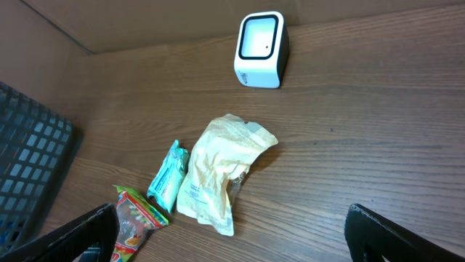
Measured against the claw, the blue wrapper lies left.
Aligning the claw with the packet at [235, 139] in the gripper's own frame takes 1 cm to the right and 11 cm down.
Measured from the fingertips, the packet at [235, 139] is 30 cm away.
